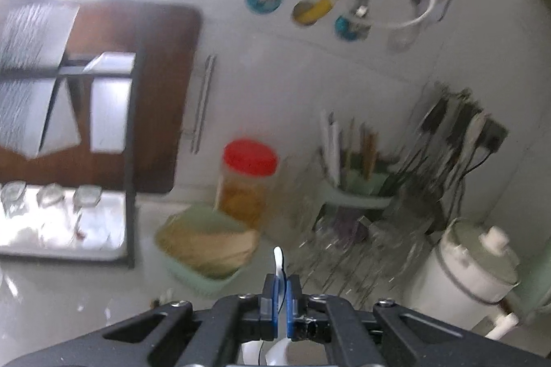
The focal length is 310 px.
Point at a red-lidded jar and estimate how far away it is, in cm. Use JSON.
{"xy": [250, 163], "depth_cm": 47.7}
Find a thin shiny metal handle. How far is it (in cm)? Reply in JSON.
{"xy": [209, 64], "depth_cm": 41.5}
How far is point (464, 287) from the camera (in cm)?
42.4
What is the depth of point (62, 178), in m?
0.389
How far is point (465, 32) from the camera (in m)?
0.504
